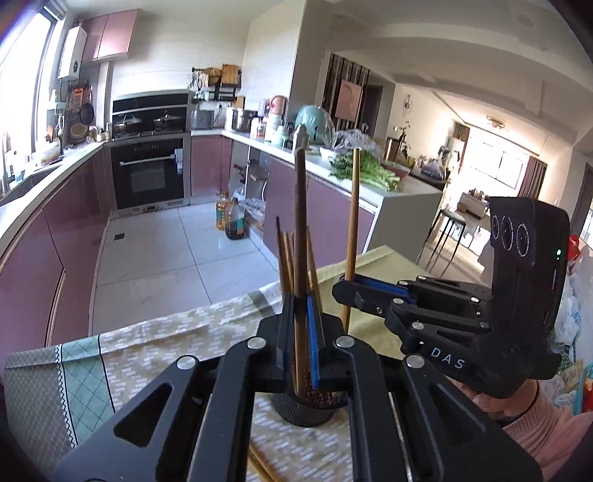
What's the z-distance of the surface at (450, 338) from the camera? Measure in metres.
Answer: 0.10
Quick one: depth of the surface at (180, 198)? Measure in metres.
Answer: 2.15
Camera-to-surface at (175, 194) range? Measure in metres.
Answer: 2.09
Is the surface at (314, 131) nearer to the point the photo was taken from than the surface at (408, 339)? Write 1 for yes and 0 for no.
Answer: 0
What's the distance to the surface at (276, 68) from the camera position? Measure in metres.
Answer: 1.60
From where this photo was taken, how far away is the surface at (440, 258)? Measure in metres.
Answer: 2.77
